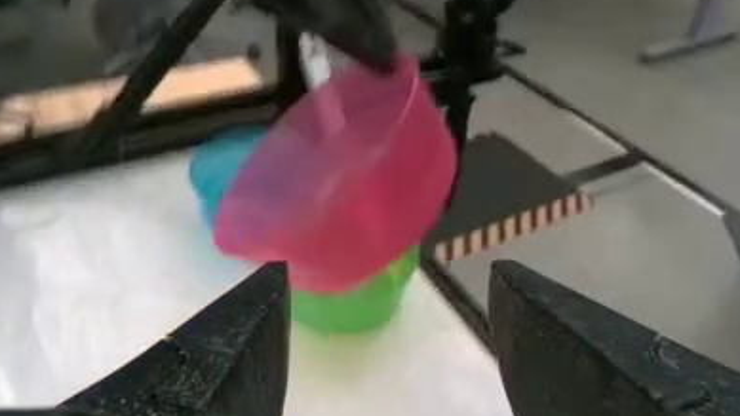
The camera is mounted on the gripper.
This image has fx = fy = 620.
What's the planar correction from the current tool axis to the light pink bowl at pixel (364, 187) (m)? 0.001 m right / 0.030 m down
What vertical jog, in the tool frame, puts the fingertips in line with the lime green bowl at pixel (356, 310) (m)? 0.192 m down
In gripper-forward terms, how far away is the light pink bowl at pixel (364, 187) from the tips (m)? 0.136 m
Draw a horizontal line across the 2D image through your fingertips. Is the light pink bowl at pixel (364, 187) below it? no
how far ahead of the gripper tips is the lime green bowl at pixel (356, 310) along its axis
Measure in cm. 30.7 cm
